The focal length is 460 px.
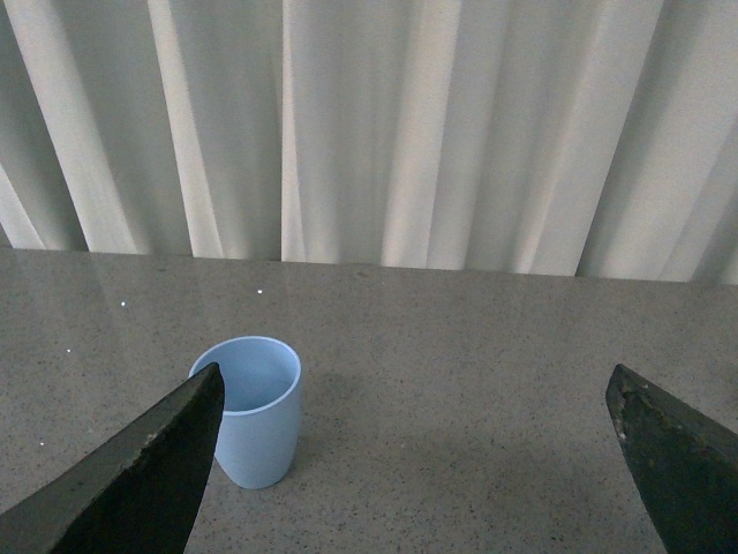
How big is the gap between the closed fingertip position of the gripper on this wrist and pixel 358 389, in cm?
37.4

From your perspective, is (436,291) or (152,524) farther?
(436,291)

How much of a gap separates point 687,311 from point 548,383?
0.273 m

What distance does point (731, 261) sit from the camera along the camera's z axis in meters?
0.650

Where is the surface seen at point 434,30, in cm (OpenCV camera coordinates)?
(7.0, -27.1, 49.0)

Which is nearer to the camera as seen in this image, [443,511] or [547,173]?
[443,511]

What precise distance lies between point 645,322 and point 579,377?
16.2 cm

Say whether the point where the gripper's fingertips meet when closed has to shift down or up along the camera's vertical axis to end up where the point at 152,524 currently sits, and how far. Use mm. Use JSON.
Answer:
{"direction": "down", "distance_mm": 17}

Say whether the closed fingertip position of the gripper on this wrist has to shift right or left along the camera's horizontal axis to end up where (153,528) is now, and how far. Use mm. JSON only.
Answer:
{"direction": "left", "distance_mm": 43}

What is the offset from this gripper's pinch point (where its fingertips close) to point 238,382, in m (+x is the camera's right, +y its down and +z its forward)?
(-0.116, 0.060, 0.276)

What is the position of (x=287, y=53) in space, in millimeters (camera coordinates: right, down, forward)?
(-89, -253, 504)

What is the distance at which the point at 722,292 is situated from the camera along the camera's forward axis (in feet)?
2.109

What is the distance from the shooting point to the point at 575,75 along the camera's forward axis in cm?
51.8

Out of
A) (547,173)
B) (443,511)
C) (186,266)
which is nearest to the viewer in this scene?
(443,511)

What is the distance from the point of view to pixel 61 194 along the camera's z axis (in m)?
0.676

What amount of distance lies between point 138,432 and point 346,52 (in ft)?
1.772

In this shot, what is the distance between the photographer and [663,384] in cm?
48.3

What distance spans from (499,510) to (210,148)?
513 mm

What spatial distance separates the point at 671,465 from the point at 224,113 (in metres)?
0.599

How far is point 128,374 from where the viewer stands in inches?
18.67

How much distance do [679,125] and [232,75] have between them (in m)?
0.535

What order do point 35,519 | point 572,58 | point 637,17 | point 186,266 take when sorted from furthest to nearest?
point 186,266
point 572,58
point 637,17
point 35,519

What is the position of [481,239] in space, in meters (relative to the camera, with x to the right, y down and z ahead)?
(0.164, -0.064, 0.667)

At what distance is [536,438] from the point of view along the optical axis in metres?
0.419

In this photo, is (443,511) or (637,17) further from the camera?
(637,17)

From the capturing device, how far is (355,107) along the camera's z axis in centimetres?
57.0

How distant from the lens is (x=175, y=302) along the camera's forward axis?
58.7cm
